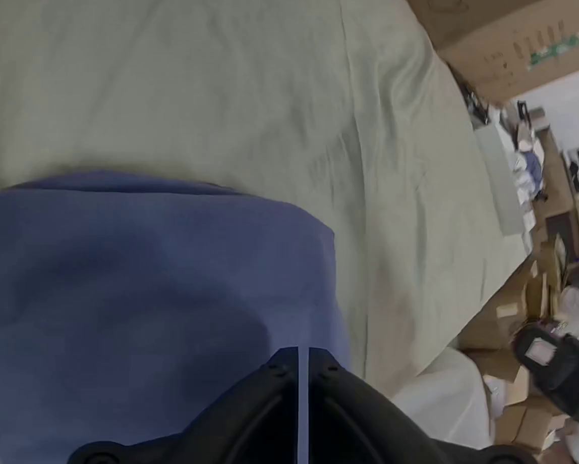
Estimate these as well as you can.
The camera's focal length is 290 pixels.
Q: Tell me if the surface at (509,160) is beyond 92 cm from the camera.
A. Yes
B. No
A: B
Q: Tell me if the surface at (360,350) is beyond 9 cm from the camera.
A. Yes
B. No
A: A
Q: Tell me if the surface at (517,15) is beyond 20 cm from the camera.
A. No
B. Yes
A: B
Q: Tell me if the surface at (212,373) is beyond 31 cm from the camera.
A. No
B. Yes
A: A
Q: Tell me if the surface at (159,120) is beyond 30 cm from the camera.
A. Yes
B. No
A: B
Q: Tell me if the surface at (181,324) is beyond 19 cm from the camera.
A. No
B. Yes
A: A
